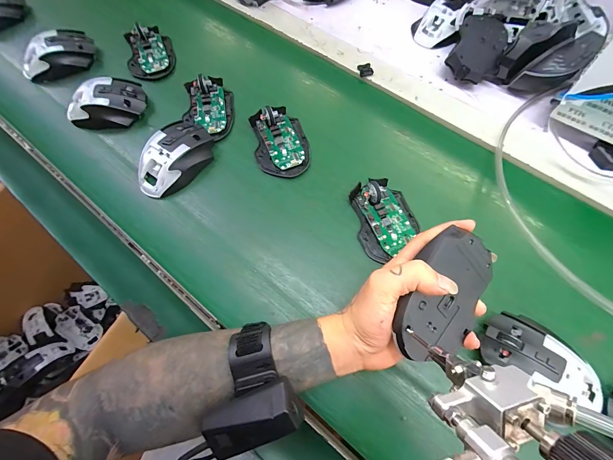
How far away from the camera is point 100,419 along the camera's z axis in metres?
0.226

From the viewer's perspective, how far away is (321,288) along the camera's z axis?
348 millimetres

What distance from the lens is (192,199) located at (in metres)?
0.397

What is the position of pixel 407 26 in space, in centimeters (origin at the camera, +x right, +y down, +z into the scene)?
(17.6, -35.3, 52.1)

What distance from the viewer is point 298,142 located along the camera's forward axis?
420 millimetres

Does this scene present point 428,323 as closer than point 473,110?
Yes

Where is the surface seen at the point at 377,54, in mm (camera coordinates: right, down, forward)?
(116, -287, 491)

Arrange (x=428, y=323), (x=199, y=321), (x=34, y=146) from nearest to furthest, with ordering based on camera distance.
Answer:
1. (x=428, y=323)
2. (x=199, y=321)
3. (x=34, y=146)

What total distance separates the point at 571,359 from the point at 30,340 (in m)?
0.965

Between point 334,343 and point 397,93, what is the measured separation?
1.253 ft

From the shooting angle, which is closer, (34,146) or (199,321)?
(199,321)

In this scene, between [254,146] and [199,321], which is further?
[254,146]

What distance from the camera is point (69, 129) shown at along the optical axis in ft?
1.731

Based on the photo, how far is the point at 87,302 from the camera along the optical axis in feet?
2.459

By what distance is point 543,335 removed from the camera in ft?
0.963

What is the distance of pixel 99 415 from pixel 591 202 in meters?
0.575

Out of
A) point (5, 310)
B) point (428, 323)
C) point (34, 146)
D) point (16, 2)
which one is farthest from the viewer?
point (5, 310)

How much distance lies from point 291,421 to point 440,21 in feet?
1.941

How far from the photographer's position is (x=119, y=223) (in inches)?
15.42

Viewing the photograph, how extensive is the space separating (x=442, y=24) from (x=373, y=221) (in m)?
0.370

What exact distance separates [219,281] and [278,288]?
69 mm

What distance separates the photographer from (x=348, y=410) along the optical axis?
1.013 feet

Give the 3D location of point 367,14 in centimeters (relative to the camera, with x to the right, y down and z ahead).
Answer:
(11.0, -38.7, 53.8)
